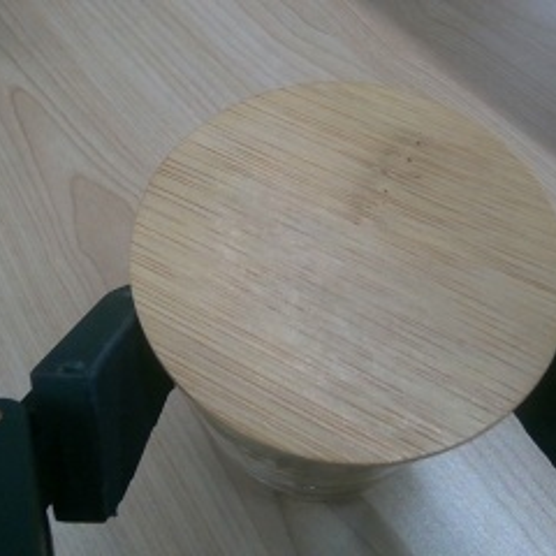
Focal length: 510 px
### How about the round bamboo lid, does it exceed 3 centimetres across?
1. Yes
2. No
1. Yes

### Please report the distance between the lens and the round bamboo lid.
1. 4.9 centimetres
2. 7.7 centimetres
2. 7.7 centimetres

